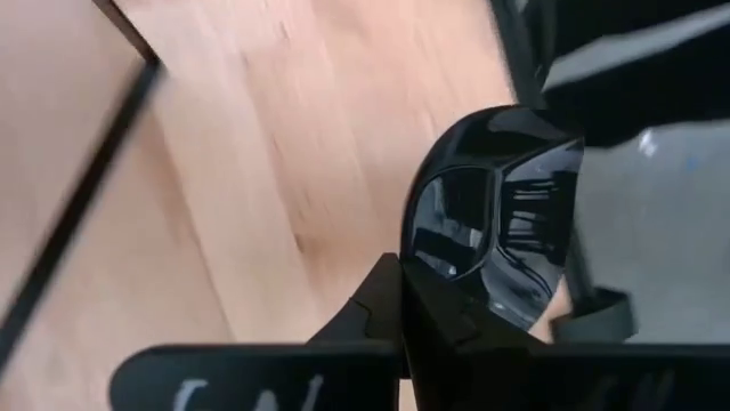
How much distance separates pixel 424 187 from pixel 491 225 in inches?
1.14

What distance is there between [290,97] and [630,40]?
235 millimetres

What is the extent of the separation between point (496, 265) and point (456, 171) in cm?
3.7

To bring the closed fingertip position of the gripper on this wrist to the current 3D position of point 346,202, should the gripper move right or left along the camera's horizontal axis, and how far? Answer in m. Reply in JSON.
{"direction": "left", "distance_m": 0.022}

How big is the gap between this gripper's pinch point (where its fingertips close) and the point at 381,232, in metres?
0.099

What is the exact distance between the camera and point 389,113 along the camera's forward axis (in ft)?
0.688

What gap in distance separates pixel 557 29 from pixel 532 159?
0.154 meters

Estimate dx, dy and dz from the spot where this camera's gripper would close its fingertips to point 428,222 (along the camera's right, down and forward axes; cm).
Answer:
(0.9, -1.5, 0.8)

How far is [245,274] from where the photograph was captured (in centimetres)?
19.2

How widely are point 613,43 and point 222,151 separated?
0.260 m

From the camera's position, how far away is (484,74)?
22.3 cm

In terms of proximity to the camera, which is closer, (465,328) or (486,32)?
(465,328)

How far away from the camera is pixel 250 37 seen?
193mm

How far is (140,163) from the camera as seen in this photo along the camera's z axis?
18.1cm

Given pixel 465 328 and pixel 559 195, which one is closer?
pixel 465 328

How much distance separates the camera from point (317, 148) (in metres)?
0.201

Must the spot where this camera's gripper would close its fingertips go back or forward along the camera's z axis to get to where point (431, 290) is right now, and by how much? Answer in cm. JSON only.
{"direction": "back", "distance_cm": 3.0}

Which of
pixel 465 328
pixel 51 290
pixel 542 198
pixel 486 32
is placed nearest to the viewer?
pixel 465 328

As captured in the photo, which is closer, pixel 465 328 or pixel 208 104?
pixel 465 328

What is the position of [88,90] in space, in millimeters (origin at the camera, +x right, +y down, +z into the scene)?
(-135, -57, 176)

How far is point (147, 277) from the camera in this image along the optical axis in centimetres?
18.2

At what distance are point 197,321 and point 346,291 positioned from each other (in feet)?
0.254

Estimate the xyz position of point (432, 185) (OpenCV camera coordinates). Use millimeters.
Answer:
(21, -8, 118)

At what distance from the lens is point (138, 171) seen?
0.593ft

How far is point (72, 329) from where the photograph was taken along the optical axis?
0.575 ft

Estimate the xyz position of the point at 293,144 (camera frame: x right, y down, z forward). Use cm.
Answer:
(-4.0, -3.5, 19.8)

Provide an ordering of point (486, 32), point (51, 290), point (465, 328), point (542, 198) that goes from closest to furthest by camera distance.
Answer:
point (465, 328) < point (542, 198) < point (51, 290) < point (486, 32)
